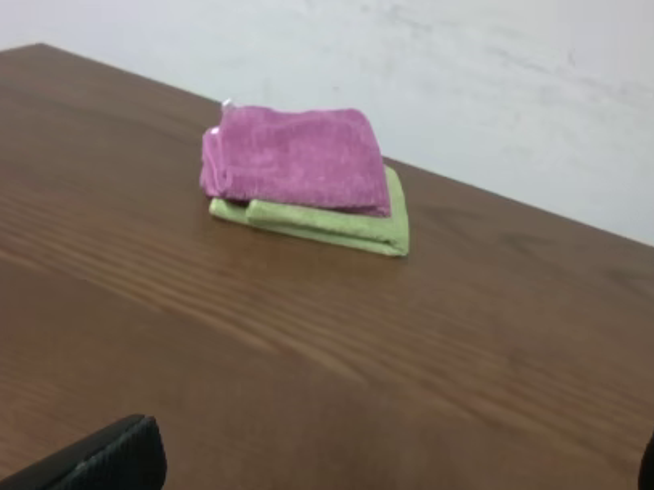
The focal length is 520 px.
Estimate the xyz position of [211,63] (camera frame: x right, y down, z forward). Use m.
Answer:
(-0.142, -0.227, 0.687)

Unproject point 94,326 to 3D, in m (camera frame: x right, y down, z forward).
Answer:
(-0.137, 0.049, 0.329)

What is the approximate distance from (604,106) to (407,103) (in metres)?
0.226

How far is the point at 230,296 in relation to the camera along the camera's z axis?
372 millimetres

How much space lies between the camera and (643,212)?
582 millimetres

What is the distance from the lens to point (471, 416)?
12.38 inches

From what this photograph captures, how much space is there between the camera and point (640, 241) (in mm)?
575

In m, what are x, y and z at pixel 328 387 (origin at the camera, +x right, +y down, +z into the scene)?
(0.002, 0.087, 0.318)

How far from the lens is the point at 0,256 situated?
367mm

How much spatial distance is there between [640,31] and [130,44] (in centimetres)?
60.9

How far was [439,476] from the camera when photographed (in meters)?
0.277

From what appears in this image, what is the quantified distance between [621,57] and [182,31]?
517 millimetres

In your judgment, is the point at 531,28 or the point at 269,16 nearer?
the point at 531,28

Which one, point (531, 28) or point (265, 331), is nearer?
point (265, 331)

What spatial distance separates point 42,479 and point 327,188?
37.8cm

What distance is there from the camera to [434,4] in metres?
0.567

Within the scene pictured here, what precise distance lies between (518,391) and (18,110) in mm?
523

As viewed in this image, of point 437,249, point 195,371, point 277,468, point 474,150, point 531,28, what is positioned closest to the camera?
point 277,468

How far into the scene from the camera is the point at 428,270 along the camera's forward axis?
0.442 meters

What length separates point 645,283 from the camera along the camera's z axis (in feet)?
1.625

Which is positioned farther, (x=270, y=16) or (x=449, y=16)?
(x=270, y=16)

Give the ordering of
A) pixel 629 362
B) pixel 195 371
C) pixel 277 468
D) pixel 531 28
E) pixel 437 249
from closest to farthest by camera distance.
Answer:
1. pixel 277 468
2. pixel 195 371
3. pixel 629 362
4. pixel 437 249
5. pixel 531 28

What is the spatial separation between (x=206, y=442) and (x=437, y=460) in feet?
0.412
